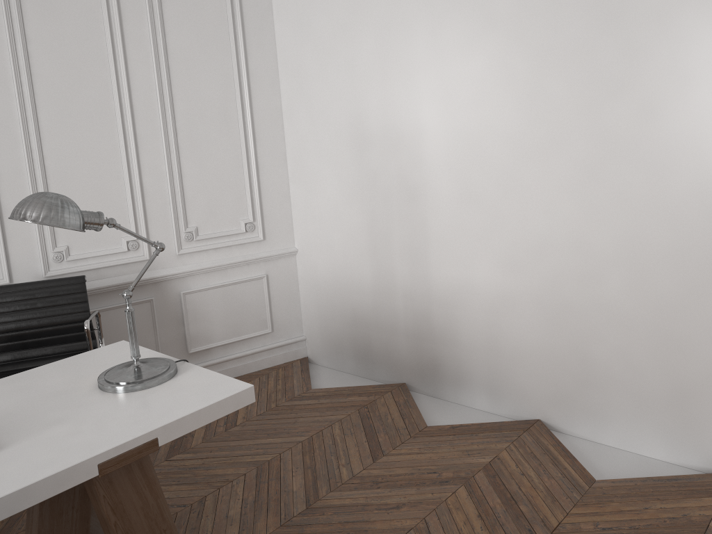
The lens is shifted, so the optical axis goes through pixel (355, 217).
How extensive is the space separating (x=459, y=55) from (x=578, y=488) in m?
2.12

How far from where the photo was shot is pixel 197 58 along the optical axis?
3.86 meters

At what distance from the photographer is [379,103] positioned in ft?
11.9

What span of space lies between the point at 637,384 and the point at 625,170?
0.99 metres

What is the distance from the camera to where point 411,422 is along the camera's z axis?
329 centimetres

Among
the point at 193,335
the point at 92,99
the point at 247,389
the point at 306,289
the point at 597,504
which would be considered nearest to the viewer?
the point at 247,389

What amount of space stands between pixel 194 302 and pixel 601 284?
2449 mm

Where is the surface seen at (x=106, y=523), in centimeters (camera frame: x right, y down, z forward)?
(-73, 90, 180)

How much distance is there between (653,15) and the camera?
101 inches

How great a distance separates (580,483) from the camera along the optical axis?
2.62 m

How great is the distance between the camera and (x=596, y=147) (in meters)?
2.80

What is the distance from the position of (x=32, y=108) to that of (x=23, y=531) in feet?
6.94

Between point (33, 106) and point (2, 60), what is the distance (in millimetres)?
276

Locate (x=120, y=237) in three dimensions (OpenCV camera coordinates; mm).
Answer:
(-1414, 122, 3692)

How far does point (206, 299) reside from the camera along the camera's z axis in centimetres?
399

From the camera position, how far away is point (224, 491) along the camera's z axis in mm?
2781

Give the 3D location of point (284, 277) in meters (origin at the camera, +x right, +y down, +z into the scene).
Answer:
(-0.50, 0.42, 4.29)

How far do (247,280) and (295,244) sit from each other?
0.43 metres

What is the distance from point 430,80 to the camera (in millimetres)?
3349

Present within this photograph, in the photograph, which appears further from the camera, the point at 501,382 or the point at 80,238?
the point at 80,238

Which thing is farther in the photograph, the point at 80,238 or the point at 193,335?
the point at 193,335

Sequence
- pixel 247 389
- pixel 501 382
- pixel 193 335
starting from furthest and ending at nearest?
pixel 193 335 → pixel 501 382 → pixel 247 389
